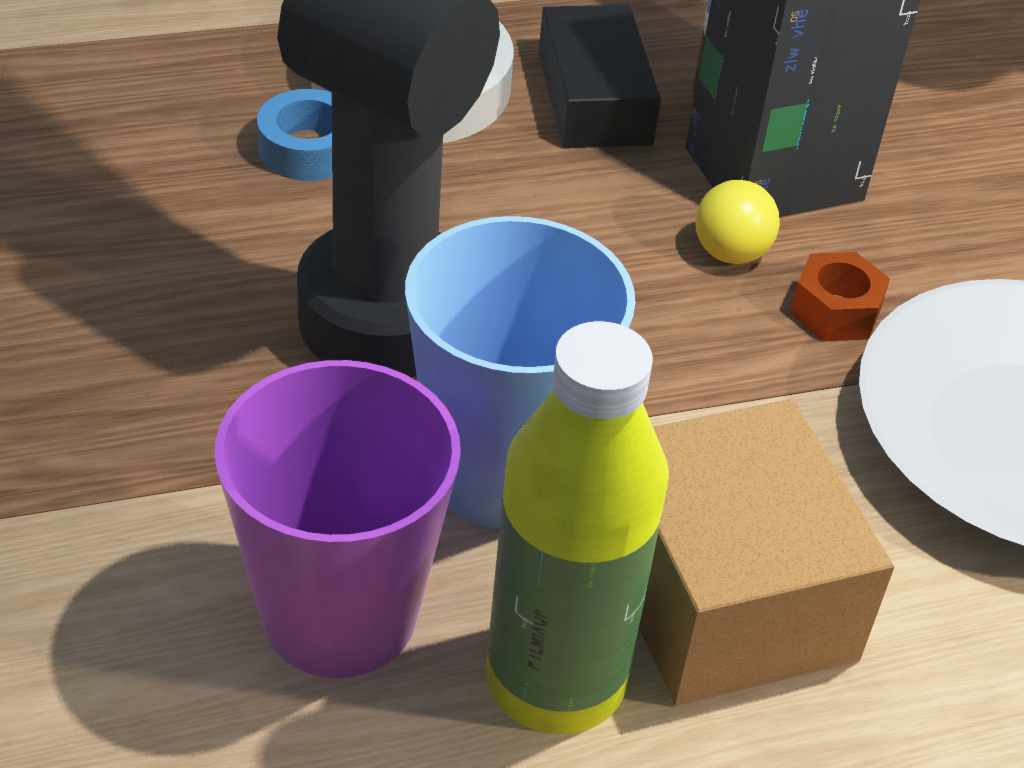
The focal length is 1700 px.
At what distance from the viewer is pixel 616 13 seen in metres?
0.908

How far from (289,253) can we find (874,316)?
274mm

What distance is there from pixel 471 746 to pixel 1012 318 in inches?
13.22

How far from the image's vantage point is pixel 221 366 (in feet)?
2.453

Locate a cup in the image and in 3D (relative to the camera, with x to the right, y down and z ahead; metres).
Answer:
(504, 320), at (-0.003, -0.026, 0.699)

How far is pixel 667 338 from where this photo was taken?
30.69 inches

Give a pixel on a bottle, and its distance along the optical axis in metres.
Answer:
[577,536], 0.546 metres

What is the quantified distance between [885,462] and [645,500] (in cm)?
22.2

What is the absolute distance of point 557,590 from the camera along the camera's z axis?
0.568m

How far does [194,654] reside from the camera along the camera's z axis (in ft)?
2.106

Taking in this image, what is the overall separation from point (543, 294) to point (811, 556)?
0.509 ft

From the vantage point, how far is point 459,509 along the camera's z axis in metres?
0.693

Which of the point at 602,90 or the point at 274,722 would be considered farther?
the point at 602,90

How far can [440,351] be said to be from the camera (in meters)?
0.620

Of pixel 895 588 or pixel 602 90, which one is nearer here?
pixel 895 588

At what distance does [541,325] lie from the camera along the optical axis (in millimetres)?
698

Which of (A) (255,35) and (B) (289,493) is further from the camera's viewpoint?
(A) (255,35)

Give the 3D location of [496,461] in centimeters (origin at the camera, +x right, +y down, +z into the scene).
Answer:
(-0.6, 3.0, 65.6)

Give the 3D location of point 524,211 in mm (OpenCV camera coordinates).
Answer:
(6, -85, 836)
